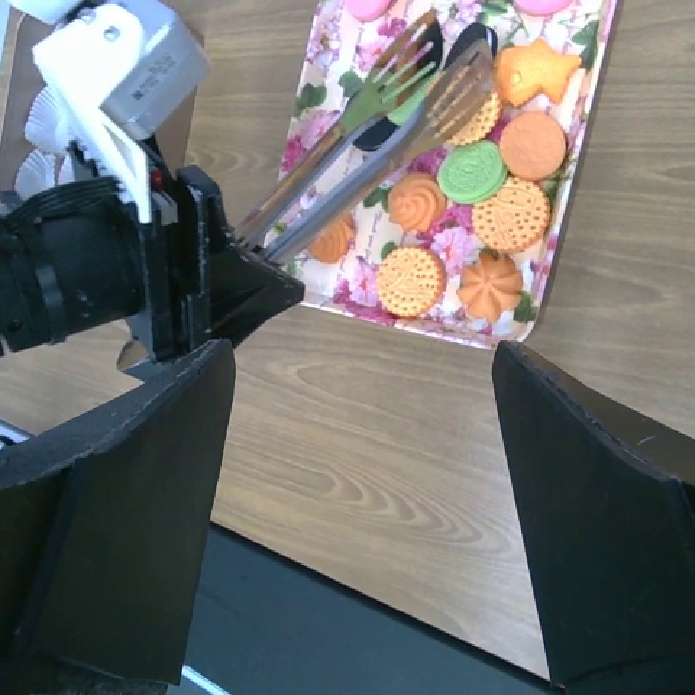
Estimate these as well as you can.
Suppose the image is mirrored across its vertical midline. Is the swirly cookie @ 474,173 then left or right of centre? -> left
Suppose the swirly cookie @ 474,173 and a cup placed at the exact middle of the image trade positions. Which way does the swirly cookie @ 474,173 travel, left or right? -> left
